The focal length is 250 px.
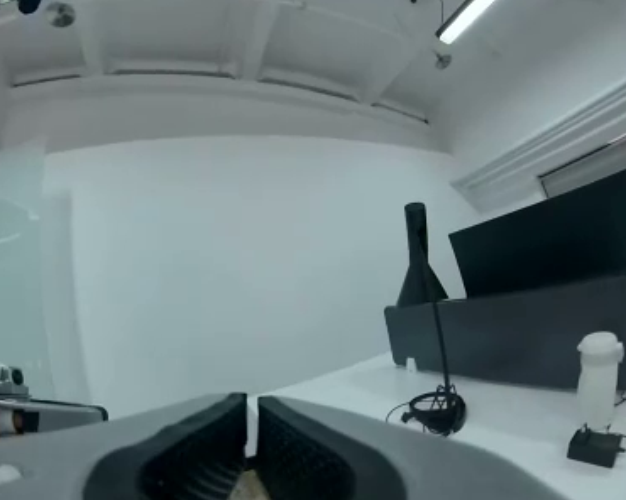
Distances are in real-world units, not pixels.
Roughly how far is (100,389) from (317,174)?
7.633ft

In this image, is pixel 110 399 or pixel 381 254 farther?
pixel 381 254

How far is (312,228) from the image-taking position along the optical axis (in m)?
2.06

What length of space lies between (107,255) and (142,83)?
1832mm

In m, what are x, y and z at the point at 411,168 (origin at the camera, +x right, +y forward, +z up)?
(1.140, 2.916, 0.924)

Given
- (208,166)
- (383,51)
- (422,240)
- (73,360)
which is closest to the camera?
(422,240)

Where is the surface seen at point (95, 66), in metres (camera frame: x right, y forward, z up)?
(-1.907, 1.589, 1.844)

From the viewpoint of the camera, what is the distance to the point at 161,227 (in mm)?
1526

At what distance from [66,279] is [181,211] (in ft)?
3.03

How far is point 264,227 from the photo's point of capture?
187.6 centimetres

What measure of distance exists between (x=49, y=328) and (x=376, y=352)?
96.18 inches

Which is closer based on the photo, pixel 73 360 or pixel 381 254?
pixel 73 360

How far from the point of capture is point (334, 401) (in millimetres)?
805

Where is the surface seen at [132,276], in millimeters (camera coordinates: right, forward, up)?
(-1142, 1361, -157)

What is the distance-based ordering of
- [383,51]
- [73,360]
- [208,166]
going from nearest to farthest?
1. [73,360]
2. [208,166]
3. [383,51]

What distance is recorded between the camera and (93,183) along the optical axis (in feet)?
4.50

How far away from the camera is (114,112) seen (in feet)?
5.73

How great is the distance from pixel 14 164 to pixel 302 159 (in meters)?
2.13

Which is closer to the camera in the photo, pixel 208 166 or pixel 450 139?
pixel 208 166

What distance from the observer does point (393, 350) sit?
1.03 metres

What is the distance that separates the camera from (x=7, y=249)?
0.74 meters

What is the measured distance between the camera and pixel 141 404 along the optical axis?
1188 millimetres

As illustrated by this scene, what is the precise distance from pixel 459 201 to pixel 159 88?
363.1cm
